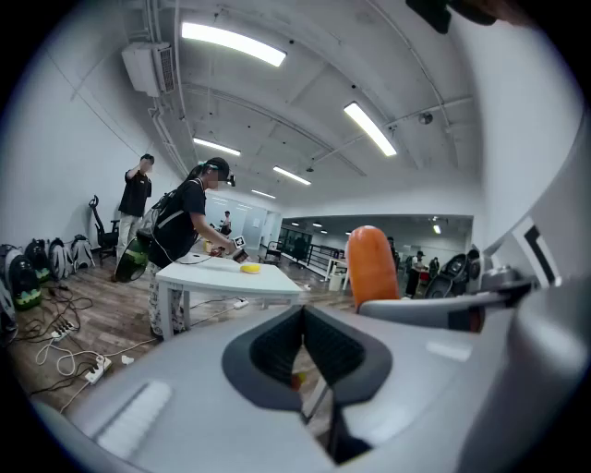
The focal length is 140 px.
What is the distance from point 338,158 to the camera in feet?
9.85

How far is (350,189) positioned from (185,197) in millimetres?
3969

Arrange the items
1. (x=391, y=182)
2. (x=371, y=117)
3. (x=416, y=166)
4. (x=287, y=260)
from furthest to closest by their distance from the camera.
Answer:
1. (x=287, y=260)
2. (x=391, y=182)
3. (x=416, y=166)
4. (x=371, y=117)

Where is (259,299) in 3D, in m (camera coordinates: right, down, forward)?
(-0.572, 0.969, 1.960)

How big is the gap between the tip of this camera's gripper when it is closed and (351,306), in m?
2.67

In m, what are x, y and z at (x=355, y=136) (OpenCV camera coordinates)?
(1.115, -1.944, 2.279)

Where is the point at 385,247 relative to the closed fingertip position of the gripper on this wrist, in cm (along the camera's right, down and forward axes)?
(7.7, -4.2, 1.2)

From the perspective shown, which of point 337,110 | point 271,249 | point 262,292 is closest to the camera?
point 262,292

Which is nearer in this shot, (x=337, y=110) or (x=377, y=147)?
(x=337, y=110)

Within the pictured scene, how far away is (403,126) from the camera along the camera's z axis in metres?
1.53

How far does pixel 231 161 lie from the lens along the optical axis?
4.12 metres

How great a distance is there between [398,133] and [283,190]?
443.1cm

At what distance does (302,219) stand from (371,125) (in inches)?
164.23

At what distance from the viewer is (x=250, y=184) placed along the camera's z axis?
16.709 ft

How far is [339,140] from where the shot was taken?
2.52 m

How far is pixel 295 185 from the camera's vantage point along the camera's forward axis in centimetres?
555.3

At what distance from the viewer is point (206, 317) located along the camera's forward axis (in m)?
1.26

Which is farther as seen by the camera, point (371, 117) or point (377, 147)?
point (377, 147)

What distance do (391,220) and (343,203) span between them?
249.4 cm

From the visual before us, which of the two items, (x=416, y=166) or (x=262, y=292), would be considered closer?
(x=262, y=292)

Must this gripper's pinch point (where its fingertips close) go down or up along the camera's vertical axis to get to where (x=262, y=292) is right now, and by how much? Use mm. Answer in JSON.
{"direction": "down", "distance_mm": 260}

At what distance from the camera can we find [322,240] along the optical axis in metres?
5.63

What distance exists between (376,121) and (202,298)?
11.469 feet

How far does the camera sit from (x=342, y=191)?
405.8 cm

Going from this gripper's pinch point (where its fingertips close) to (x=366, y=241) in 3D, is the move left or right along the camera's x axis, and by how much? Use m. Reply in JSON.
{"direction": "right", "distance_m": 0.056}

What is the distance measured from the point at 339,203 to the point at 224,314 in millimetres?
3898

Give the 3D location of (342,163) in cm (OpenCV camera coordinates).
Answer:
(117.1, -190.3, 337.6)
